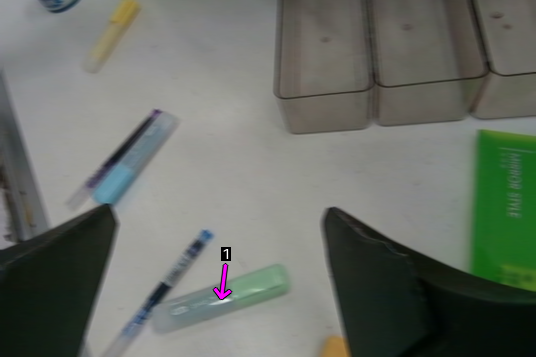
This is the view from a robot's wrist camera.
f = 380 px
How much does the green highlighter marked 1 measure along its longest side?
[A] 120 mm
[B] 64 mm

[A]

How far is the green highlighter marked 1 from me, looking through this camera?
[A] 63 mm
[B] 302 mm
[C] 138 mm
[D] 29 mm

[B]

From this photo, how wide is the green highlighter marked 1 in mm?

24 mm.

